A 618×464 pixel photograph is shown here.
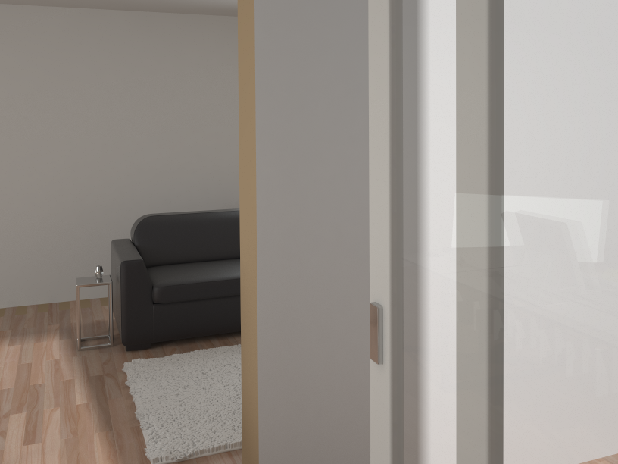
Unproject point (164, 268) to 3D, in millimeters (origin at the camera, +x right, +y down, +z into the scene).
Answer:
(-1109, 273, 5273)

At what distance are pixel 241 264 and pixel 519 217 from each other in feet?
5.49

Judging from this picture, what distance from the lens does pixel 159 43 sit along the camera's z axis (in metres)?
6.11

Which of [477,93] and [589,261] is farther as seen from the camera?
[477,93]

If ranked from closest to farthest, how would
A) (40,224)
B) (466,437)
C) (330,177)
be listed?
1. (466,437)
2. (330,177)
3. (40,224)

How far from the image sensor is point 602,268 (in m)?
1.08

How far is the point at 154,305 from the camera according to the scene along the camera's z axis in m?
4.87

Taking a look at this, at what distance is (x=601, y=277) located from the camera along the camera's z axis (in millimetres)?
1082

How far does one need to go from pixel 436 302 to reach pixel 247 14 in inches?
57.3

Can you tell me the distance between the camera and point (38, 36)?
5756mm

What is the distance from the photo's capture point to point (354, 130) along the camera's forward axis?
2.61m

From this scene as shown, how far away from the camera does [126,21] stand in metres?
5.98

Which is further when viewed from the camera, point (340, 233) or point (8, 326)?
point (8, 326)

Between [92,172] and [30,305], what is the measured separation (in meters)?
1.27

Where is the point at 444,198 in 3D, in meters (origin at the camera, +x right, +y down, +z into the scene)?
(0.31, -0.08, 1.51)

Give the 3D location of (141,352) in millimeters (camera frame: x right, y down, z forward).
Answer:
(-1170, 825, 4880)

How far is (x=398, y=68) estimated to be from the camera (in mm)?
1658

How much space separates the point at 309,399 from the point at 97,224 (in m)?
4.04

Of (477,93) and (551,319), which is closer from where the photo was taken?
(551,319)

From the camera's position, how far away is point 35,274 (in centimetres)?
609

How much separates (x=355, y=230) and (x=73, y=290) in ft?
14.0

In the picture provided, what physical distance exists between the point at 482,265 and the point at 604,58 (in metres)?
0.52

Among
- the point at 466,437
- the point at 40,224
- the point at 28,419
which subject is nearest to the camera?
the point at 466,437
